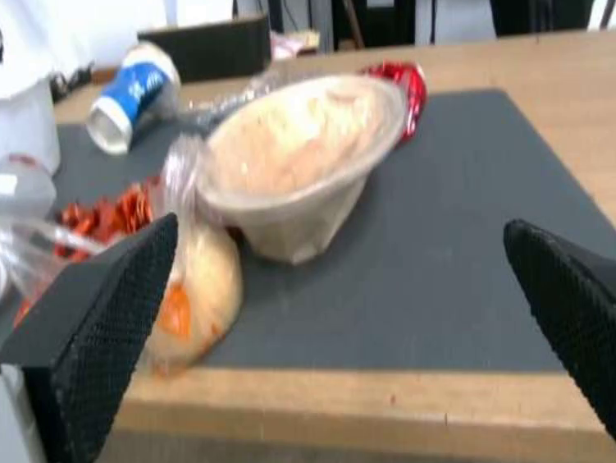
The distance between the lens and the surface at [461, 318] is 9.4 in.
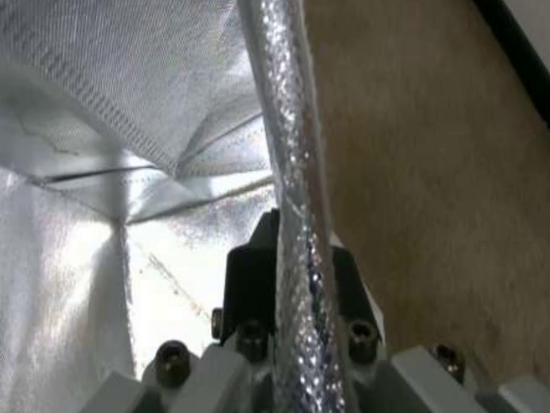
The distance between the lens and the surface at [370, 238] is 26.6 in.
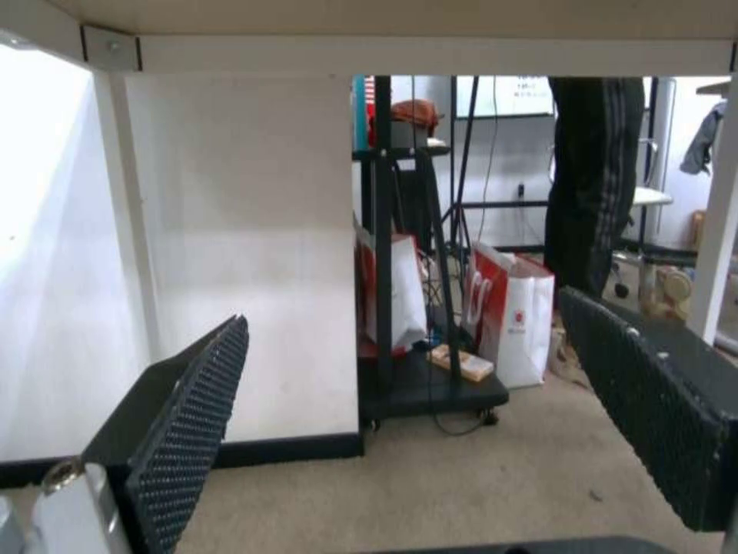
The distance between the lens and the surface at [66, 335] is 31.9 in.
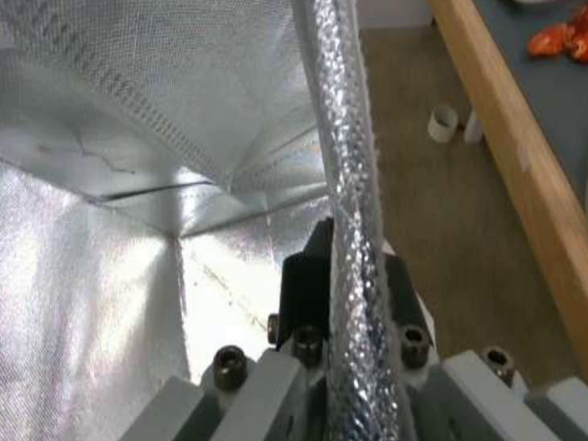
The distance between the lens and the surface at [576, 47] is 9.6 in.
